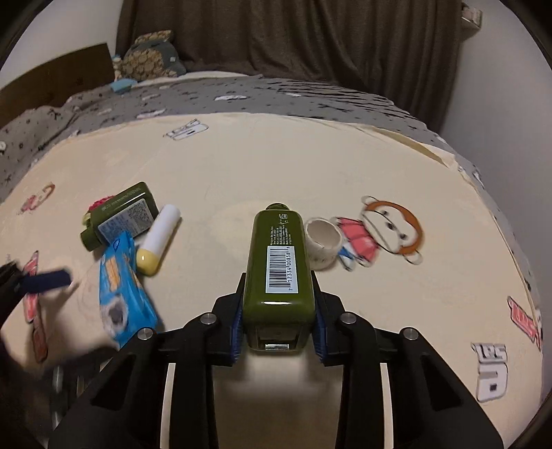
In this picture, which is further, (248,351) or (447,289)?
(447,289)

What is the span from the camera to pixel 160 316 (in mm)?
124

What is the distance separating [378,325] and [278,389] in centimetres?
8.2

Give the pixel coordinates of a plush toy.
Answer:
(148, 59)

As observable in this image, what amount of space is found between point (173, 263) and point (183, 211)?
60mm

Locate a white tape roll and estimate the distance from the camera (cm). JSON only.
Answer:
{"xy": [323, 242], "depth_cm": 15.2}

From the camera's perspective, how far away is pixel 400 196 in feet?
0.779

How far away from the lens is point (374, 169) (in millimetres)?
275

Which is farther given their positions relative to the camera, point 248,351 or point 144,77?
point 144,77

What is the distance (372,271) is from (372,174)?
159mm

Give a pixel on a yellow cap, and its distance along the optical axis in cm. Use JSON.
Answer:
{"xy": [149, 261], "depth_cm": 14.0}

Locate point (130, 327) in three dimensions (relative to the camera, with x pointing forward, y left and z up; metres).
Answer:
(0.095, 0.087, -0.060)

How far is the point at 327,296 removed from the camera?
0.092m

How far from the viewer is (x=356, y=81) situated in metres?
1.001

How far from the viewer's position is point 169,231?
0.542ft

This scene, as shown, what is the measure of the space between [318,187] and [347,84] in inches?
48.59

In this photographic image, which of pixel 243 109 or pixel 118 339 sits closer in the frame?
pixel 118 339

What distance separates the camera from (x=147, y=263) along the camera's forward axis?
14.0cm

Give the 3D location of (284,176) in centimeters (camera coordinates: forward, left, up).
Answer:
(24.4, -1.1, 5.9)

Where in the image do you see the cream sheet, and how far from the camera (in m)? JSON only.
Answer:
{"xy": [276, 166], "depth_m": 0.258}

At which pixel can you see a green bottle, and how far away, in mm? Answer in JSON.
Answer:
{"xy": [279, 256], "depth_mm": 102}

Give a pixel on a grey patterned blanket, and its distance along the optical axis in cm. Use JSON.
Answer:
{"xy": [242, 97], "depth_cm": 50.3}

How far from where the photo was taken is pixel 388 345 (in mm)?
63
